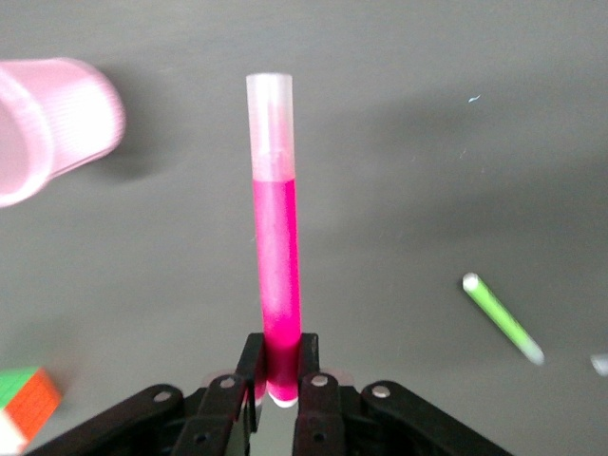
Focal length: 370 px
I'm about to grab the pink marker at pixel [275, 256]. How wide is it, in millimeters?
15 millimeters
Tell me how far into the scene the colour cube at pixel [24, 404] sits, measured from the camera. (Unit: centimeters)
41.8 centimeters
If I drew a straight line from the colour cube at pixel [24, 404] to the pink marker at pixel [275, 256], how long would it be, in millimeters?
463 millimeters
